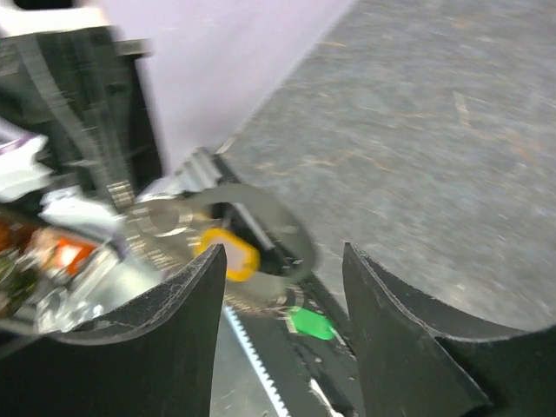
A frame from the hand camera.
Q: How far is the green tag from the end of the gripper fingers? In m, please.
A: Approximately 0.387m.
